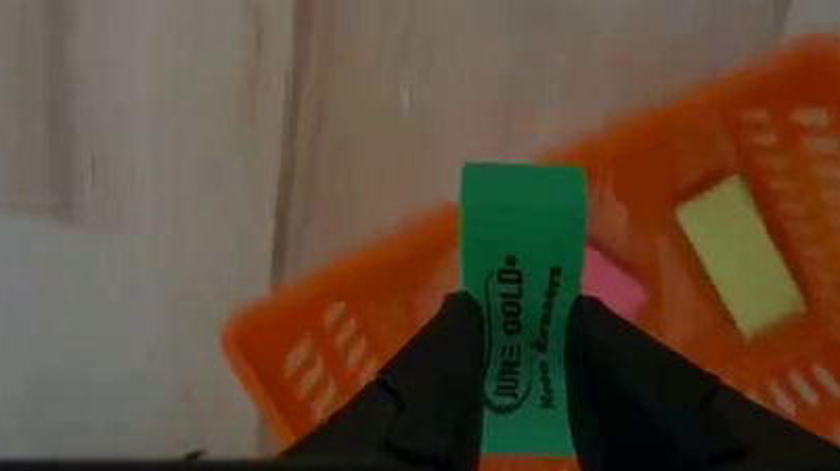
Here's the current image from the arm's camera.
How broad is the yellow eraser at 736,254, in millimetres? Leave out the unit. 21
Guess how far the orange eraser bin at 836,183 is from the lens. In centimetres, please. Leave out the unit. 16.0
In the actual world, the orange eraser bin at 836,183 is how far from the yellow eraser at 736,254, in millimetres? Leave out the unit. 43
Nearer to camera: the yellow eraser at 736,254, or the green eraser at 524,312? green eraser
